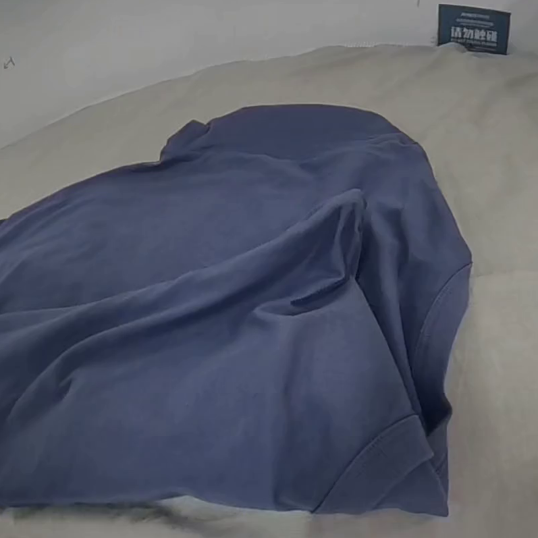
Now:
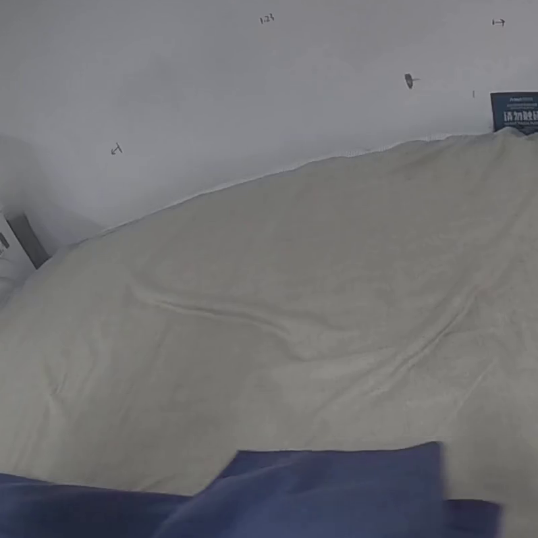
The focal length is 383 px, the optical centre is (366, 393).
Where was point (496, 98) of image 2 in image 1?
[445, 10]
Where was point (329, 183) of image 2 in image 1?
[213, 88]
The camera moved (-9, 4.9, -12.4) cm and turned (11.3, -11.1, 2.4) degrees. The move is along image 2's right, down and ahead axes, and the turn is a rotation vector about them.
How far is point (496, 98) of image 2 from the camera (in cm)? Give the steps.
Same point in image 1: (445, 10)
Lens distortion: too large to triangulate
Depth by eye ~ 83.8 cm
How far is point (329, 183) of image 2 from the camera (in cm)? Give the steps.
Same point in image 1: (213, 88)
Lens distortion: too large to triangulate
Depth by eye ~ 71.7 cm
